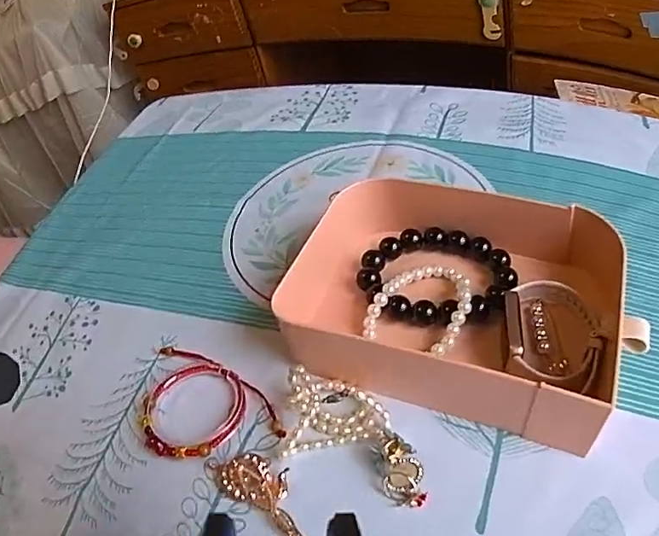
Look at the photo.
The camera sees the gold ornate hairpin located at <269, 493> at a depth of 236 mm.
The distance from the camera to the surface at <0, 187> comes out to 1428 mm.
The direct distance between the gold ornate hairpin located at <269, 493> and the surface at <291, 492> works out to 12 mm.
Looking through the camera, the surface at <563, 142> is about 418 mm away.
